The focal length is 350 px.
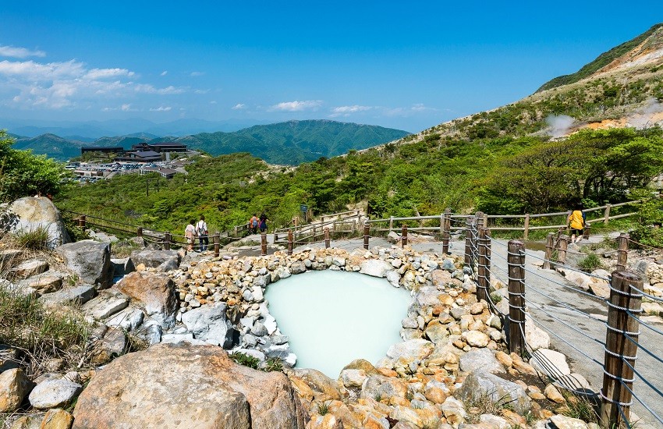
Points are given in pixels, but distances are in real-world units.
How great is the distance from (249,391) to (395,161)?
98.8ft

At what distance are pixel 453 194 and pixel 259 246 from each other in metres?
9.73

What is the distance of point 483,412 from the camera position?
11.8 ft

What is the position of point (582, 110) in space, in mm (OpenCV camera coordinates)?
(24340, -10107, 34438)

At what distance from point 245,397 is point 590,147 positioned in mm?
17224

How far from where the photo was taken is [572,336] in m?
4.91

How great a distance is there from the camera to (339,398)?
428 centimetres

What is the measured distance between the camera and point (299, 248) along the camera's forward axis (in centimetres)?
1201

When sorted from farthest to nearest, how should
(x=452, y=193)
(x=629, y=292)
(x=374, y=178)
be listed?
(x=374, y=178) > (x=452, y=193) > (x=629, y=292)

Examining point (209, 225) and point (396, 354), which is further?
point (209, 225)

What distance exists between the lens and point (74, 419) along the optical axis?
274 centimetres

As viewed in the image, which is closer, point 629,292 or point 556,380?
point 629,292

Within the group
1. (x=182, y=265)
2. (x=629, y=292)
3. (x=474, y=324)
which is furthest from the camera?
(x=182, y=265)

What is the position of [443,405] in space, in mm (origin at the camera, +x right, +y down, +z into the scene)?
(1187, 2031, 3764)

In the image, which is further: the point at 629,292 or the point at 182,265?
the point at 182,265

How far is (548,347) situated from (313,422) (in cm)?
320

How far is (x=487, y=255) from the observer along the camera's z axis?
226 inches

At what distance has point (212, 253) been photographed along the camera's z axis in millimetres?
11836

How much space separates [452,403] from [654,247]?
9.09 metres

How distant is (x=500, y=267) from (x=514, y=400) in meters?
5.23

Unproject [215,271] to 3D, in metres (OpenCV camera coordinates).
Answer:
(-3.06, 1.51, 9.38)

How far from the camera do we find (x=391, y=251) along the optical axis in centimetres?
1013

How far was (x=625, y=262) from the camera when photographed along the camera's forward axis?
7.57m
